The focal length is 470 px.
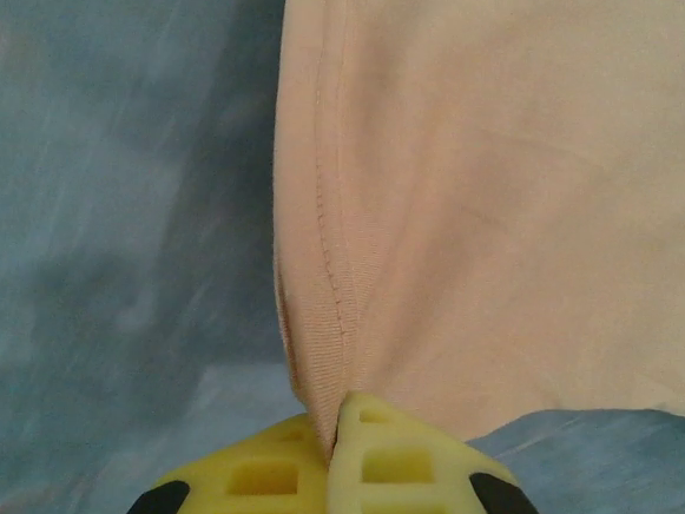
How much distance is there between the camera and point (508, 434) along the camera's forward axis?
22.3 centimetres

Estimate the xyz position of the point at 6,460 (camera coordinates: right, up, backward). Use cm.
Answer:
(-9.6, -5.8, -12.8)

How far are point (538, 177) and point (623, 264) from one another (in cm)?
5.9

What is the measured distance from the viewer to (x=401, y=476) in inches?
2.77

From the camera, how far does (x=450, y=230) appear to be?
0.604 feet

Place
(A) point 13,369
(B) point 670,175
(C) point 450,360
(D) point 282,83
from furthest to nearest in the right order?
(B) point 670,175
(C) point 450,360
(D) point 282,83
(A) point 13,369

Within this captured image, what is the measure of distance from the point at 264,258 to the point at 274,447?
0.102 m

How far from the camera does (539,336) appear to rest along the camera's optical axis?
0.200 meters

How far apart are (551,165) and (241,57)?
5.23 inches

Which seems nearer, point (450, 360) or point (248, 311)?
point (248, 311)

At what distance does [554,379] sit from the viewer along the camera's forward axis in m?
0.207

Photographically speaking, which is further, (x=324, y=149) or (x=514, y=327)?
(x=514, y=327)

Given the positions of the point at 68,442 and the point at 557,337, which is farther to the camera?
the point at 557,337

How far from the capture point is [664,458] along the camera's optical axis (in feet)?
0.935

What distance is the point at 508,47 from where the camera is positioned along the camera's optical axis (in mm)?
194

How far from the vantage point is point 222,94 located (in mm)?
164

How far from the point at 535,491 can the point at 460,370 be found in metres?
0.092

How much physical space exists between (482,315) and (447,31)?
0.374 feet

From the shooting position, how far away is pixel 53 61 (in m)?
0.138

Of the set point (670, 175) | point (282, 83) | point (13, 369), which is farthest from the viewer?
point (670, 175)

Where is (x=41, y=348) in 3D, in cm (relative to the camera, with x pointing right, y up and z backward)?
(-8.9, -2.7, -13.3)

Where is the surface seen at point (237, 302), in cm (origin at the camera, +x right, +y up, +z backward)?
(-3.7, -1.6, -16.3)

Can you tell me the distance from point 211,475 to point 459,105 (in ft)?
0.542
